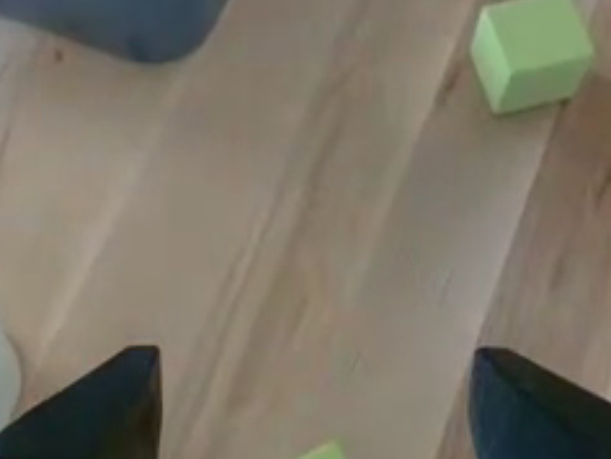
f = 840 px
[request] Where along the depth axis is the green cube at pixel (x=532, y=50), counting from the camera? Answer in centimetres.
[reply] 29
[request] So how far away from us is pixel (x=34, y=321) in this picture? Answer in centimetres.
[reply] 29
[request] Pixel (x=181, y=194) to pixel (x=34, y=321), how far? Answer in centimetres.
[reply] 7
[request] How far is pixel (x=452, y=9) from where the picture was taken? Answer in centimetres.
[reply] 34
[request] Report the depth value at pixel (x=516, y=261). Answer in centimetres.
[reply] 30
